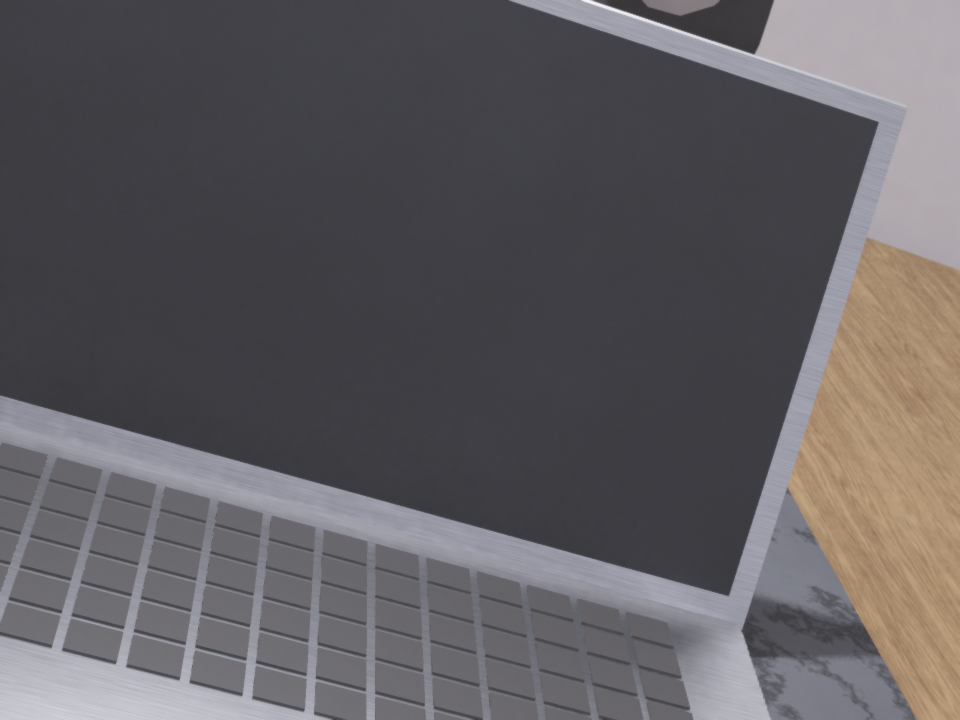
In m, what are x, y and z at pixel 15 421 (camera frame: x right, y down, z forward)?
(-0.162, 0.021, 0.654)

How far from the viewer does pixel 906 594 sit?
8.694 ft

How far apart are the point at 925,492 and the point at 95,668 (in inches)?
103.35

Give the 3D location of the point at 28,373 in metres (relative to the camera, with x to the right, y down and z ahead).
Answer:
(-0.157, 0.005, 0.652)

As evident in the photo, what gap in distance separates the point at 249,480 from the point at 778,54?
3716mm

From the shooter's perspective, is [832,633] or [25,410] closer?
[25,410]

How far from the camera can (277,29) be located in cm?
65.2

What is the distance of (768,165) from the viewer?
684 mm

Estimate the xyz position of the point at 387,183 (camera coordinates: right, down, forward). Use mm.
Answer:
(-33, -62, 663)

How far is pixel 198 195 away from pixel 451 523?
148 millimetres

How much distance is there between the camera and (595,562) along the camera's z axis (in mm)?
691

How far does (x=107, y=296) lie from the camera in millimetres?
653

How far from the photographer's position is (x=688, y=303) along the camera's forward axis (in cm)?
68.5

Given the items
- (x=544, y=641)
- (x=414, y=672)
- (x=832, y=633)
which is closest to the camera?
(x=414, y=672)

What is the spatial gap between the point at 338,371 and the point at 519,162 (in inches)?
3.88

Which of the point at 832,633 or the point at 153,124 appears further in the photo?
the point at 832,633

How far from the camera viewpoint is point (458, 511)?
681mm

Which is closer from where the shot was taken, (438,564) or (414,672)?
(414,672)

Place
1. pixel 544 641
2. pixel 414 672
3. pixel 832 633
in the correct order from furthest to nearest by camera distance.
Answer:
pixel 832 633 > pixel 544 641 > pixel 414 672

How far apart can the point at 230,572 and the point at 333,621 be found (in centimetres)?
3.8

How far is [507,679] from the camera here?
61.0 cm

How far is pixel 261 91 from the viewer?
653mm

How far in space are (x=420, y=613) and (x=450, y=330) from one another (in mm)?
105
